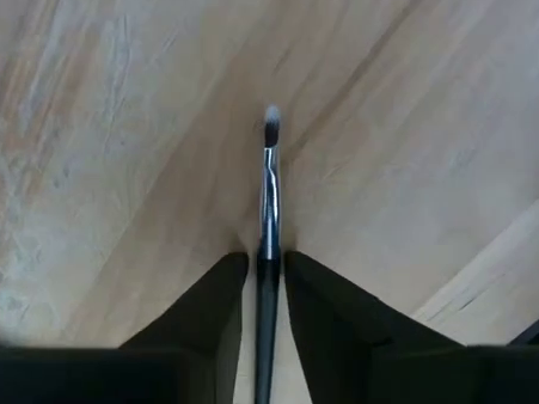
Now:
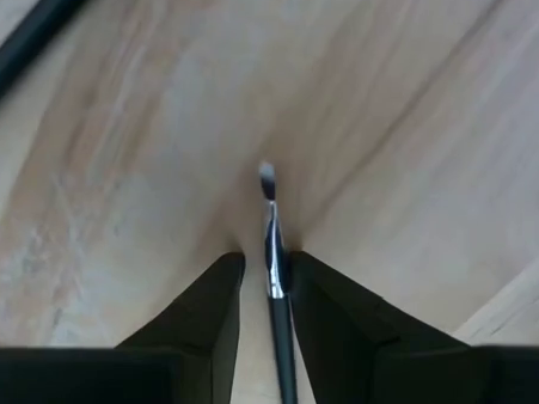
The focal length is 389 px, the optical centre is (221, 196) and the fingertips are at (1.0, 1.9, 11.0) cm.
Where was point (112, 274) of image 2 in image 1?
[56, 230]
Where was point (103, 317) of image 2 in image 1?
[48, 282]
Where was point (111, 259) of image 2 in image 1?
[54, 216]
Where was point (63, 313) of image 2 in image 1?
[4, 278]
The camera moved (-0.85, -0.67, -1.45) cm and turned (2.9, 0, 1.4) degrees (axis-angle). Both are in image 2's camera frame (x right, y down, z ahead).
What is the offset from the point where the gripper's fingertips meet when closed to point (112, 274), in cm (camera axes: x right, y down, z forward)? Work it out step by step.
Same point in image 1: (56, 230)
Lens distortion: small
Without the rotation = (56, 230) rotated by (-2.9, 0, -1.4) degrees = (56, 254)
Disparity in x = 56 − 112 = -56 px
Pixels from centre = 56 − 221 = -165 px
Depth = (focal length × move right − pixels from centre × move ahead) ÷ disparity = (389 × (-0.85) − (-165) × (-1.45)) ÷ (-56) = (-330.65 − 239.25) ÷ (-56) = -569.9 ÷ (-56) = 10.2 cm
Right of the camera = (x − centre x) × depth ÷ focal length = (112 − 221) × 10.2 ÷ 389 = -2.9 cm
Down from the camera = (y − centre y) × depth ÷ focal length = (274 − 196) × 10.2 ÷ 389 = 2.0 cm
Offset = (right, down, depth) − fingertips = (-2.9, 2.0, 10.2) − (1.0, 1.9, 11.0) = (-3.9, 0.1, -0.8) cm
Between the fingers? maybe
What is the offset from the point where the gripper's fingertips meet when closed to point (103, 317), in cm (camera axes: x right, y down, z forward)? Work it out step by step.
Same point in image 1: (48, 282)
Lens distortion: small
Without the rotation = (48, 282) rotated by (-2.9, 0, -1.4) degrees = (48, 307)
Disparity in x = 48 − 103 = -55 px
Pixels from centre = 48 − 221 = -173 px
Depth = (focal length × move right − pixels from centre × move ahead) ÷ disparity = (389 × (-0.85) − (-173) × (-1.45)) ÷ (-55) = (-330.65 − 250.85) ÷ (-55) = -581.5 ÷ (-55) = 10.6 cm
Right of the camera = (x − centre x) × depth ÷ focal length = (103 − 221) × 10.6 ÷ 389 = -3.2 cm
Down from the camera = (y − centre y) × depth ÷ focal length = (317 − 196) × 10.6 ÷ 389 = 3.3 cm
Offset = (right, down, depth) − fingertips = (-3.2, 3.3, 10.6) − (1.0, 1.9, 11.0) = (-4.2, 1.4, -0.4) cm
Between the fingers? maybe
